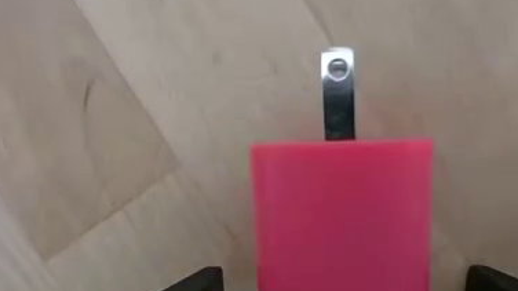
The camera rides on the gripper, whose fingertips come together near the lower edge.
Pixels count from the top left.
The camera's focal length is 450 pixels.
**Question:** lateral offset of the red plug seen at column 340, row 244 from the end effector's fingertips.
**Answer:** left: 4 mm

